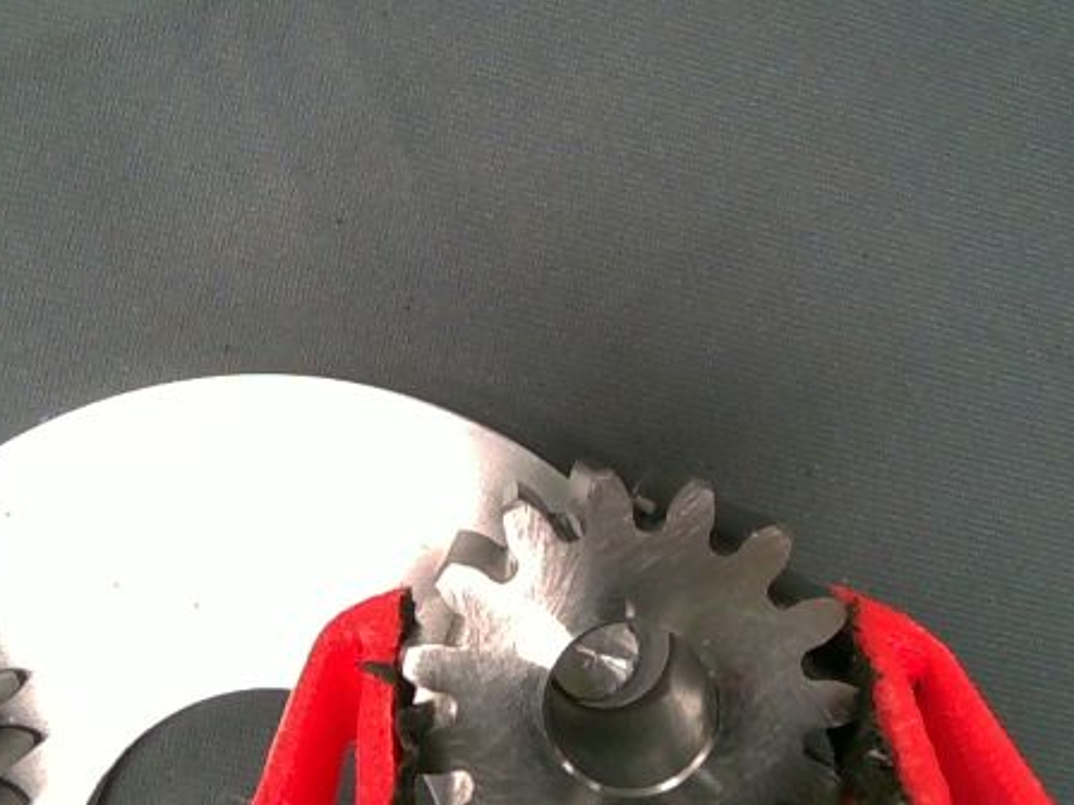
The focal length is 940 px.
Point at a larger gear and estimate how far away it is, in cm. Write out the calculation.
Pixel: (629, 712)
Opposite edges: (425, 638), (828, 765)
Apparent size = √((828 − 425)² + (765 − 638)²) = 423 px
Physical size ≈ 3.7 cm
Distance from the camera = focal length × physical size ÷ apparent size = 940 × 3.7 ÷ 423 = 8.2 cm
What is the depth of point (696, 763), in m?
0.082
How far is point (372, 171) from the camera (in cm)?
14.5
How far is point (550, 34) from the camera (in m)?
0.149
